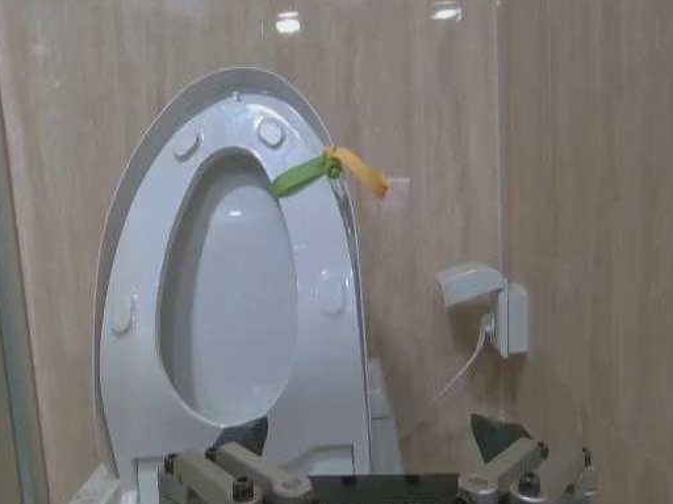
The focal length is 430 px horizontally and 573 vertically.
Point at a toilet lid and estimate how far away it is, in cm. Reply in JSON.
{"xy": [229, 318], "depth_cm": 64.8}
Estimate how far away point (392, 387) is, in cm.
92.3
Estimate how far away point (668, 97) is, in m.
0.40
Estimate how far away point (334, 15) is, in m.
0.88
